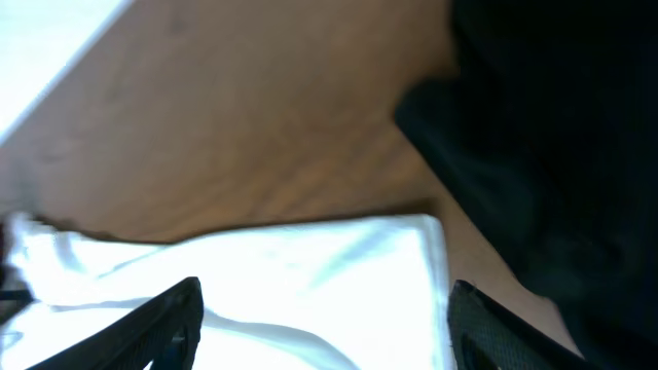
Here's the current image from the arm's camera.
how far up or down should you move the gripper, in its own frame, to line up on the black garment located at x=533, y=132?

Up: 0.024m.

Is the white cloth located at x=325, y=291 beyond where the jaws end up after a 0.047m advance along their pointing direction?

Yes.

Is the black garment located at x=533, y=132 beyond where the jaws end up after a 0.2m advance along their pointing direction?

No.

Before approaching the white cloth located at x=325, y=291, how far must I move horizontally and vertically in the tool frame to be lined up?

Left: 0.001m and down: 0.103m.

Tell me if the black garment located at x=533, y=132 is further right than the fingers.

Yes.

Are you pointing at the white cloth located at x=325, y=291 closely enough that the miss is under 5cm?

No.

